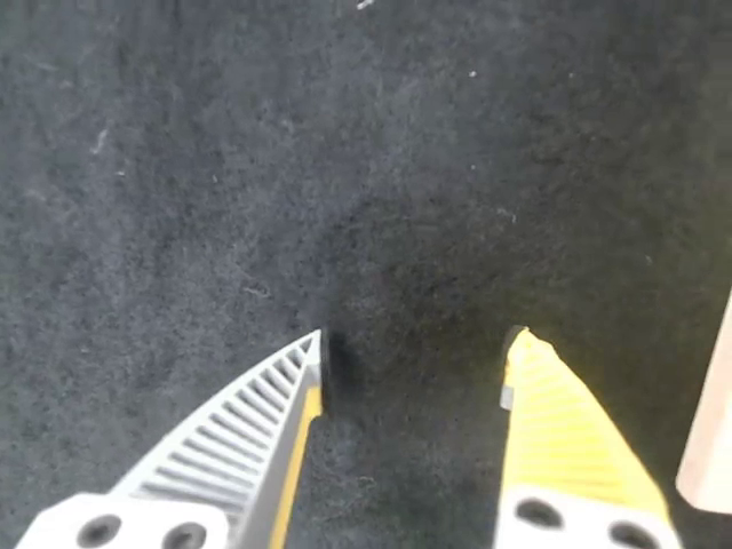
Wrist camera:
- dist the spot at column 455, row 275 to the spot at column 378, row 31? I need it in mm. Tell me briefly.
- Roughly 56 millimetres in a straight line.
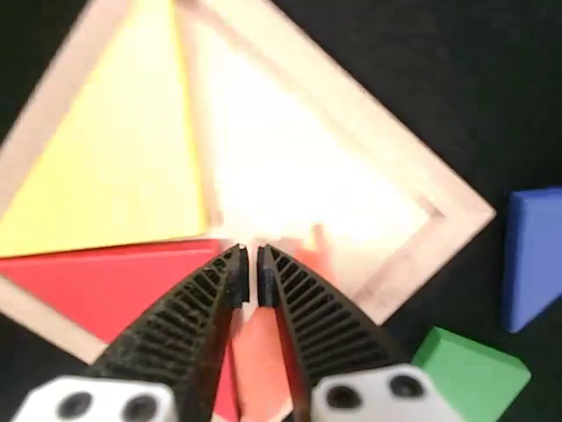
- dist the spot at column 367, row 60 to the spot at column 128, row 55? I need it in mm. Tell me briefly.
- Roughly 66 millimetres in a straight line.
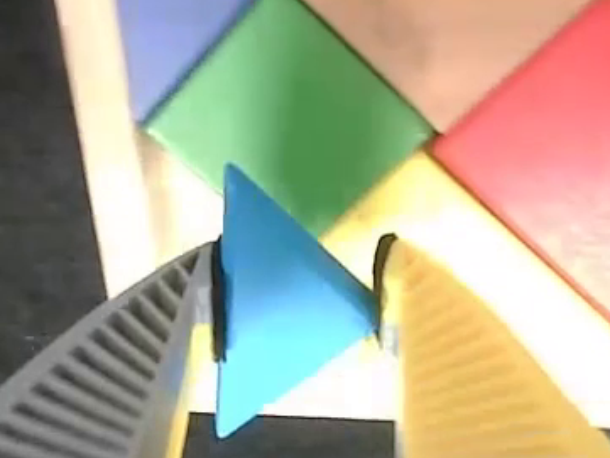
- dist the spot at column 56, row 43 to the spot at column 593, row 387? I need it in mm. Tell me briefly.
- Roughly 122 millimetres in a straight line.
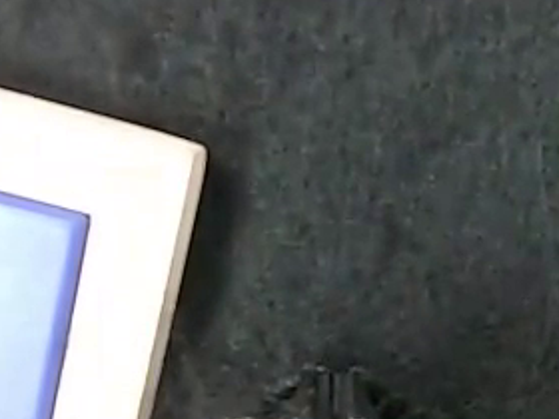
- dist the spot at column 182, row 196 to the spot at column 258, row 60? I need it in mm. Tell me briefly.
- Roughly 19 millimetres in a straight line.
